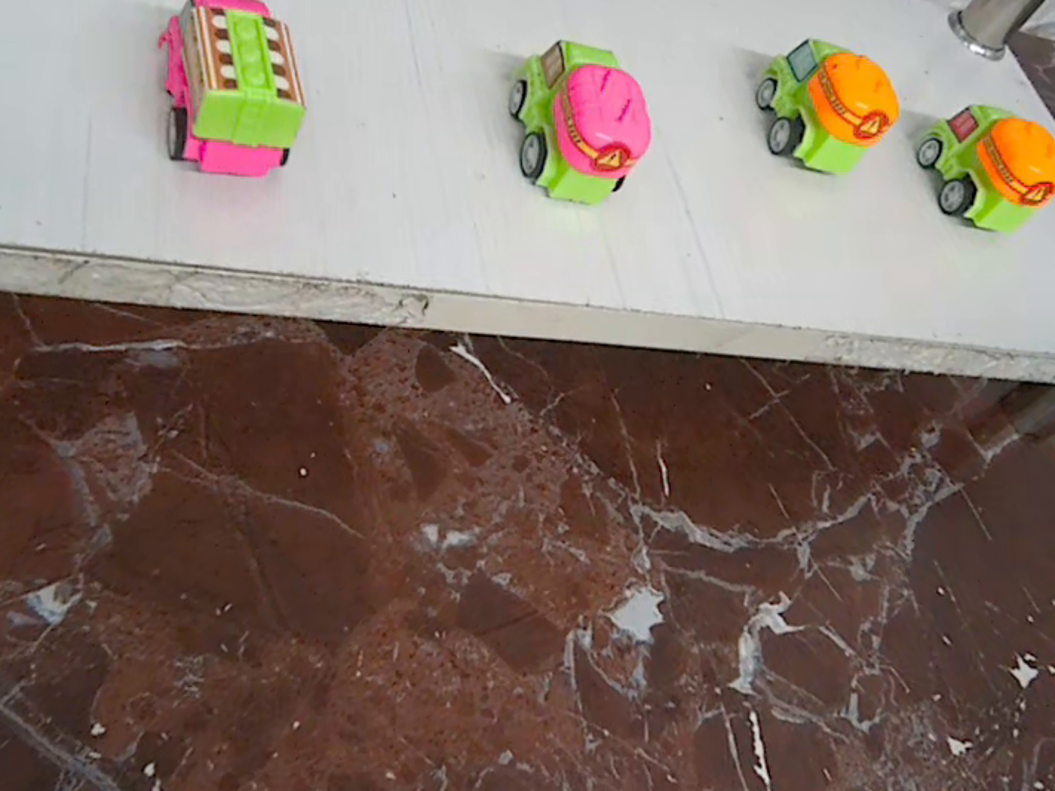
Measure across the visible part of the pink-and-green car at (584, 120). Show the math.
True span ≈ 3.9 cm
Endpoints: (522, 130), (647, 111)
Span in the image = √((647 − 522)² + (130 − 111)²) = 126 px
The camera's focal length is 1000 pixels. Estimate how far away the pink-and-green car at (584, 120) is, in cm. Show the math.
Depth = focal length × true span ÷ span in the image = 1000 × 3.9 ÷ 126 = 31.0 cm
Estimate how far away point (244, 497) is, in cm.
29.1
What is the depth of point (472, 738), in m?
0.28
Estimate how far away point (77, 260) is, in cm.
23.7
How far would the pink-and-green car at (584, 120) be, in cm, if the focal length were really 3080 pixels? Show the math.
Depth = focal length × true span ÷ span in the image = 3080 × 3.9 ÷ 126 = 95.3 cm
